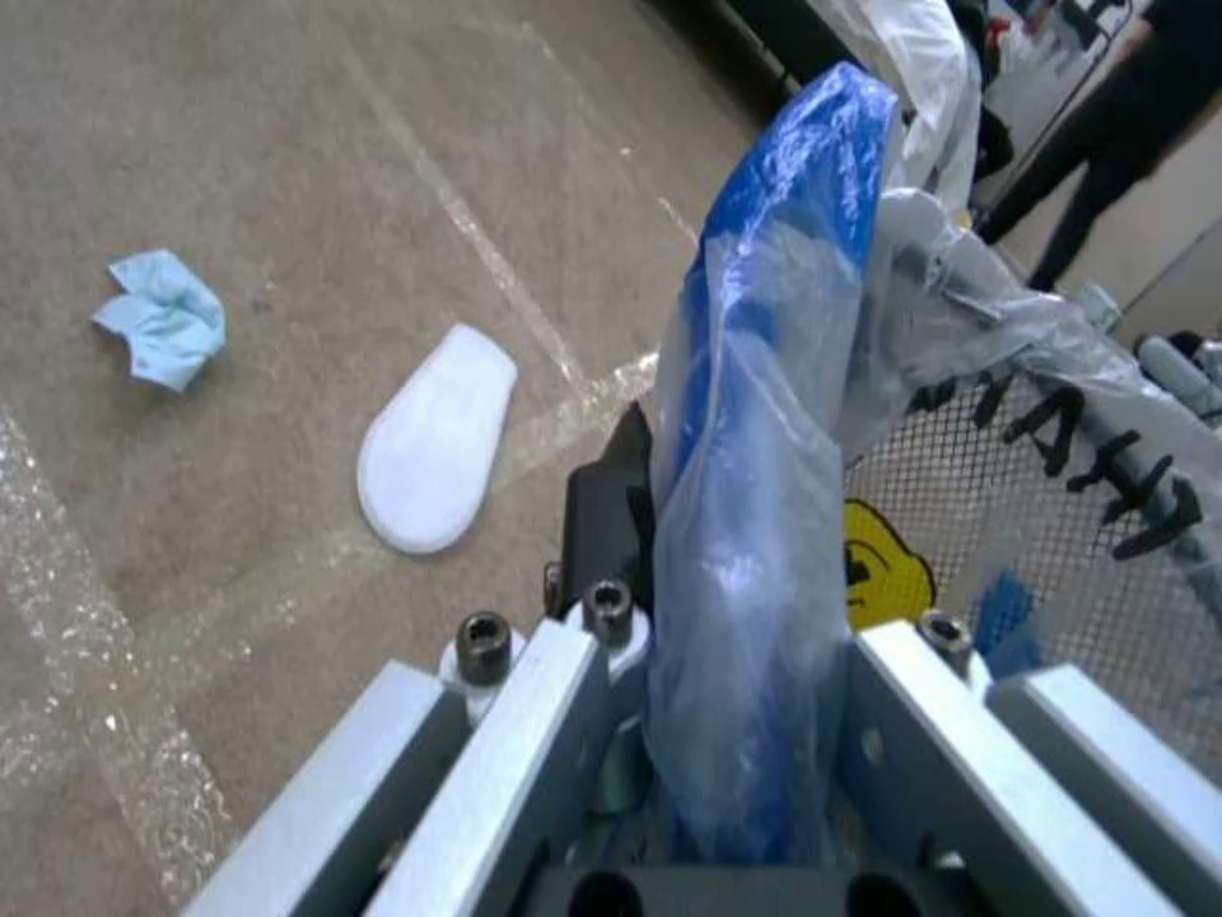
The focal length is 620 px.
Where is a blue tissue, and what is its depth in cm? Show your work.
Position in the image: (161, 317)
Endpoints: (127, 349), (196, 275)
Span in pixels = sqrt((196 - 127)^2 + (349 - 275)^2) = 101 px
Physical span ≈ 8.0 cm
Distance = focal length * physical span / span in pixels = 620 * 8.0 / 101 = 49.1 cm
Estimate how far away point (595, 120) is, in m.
1.319
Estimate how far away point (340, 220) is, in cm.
69.9
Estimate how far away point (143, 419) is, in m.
0.460
